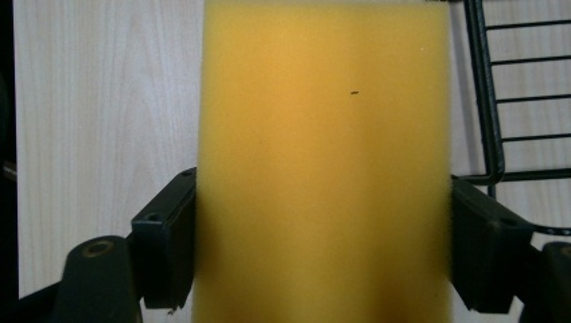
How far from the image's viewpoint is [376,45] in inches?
2.95

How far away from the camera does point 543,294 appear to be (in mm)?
60

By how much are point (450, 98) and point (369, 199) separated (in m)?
0.126

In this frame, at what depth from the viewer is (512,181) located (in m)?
0.164

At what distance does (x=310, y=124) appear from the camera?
0.243ft

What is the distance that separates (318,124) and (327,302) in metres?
0.045

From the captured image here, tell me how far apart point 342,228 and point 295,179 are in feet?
0.056

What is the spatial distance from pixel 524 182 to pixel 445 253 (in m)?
0.125

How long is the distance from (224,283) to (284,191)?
30 mm

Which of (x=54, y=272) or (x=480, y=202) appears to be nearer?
(x=480, y=202)

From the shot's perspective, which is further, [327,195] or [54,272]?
[54,272]

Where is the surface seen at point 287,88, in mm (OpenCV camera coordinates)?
(1, -18, 74)

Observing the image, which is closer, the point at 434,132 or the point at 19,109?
the point at 434,132

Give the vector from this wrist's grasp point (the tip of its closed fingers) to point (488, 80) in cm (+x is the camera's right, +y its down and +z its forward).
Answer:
(7.8, -4.1, 1.2)

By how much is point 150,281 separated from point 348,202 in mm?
52

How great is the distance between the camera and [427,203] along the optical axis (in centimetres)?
7.8

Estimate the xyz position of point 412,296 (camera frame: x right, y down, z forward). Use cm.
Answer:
(3.3, 3.5, 7.6)

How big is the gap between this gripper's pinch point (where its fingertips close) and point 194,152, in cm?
7.9

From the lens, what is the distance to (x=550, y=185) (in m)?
0.164

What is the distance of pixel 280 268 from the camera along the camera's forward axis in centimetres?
7.5

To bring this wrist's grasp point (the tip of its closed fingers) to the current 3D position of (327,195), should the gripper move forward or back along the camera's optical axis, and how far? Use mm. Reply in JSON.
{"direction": "back", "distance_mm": 38}

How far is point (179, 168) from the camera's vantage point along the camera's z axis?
0.536ft

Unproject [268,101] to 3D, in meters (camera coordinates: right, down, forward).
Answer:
(-0.004, -0.015, 0.074)

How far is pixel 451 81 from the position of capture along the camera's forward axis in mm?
168

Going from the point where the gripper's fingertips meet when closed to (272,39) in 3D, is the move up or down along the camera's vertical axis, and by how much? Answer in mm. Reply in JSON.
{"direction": "up", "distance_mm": 37}
